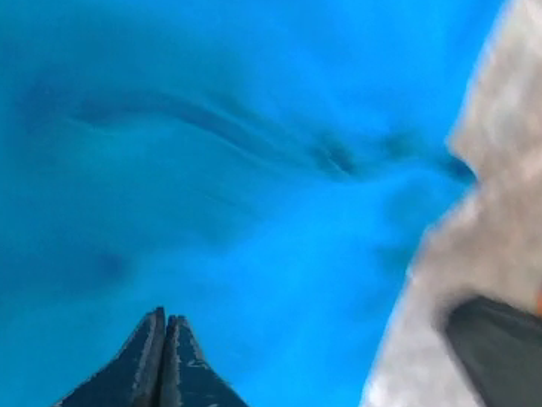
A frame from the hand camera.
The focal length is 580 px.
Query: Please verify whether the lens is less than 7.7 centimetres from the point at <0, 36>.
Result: No.
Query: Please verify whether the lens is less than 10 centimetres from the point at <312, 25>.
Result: No.
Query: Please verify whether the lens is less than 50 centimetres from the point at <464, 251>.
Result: Yes.
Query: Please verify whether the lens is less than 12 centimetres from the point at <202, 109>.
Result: No.
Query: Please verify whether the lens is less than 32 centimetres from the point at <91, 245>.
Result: Yes.
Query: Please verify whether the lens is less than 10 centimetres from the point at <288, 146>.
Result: No.
